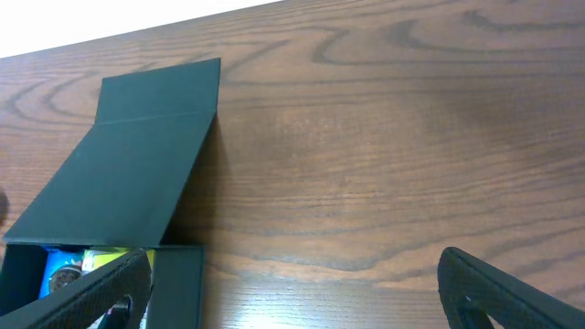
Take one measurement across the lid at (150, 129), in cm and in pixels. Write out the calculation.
True span ~ 25.9 cm
Endpoints: (78, 244), (193, 63)
Apparent span = sqrt((193 - 78)**2 + (244 - 63)**2) = 214 px
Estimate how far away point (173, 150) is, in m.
0.344
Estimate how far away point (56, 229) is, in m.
0.306
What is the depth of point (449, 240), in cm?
27.3
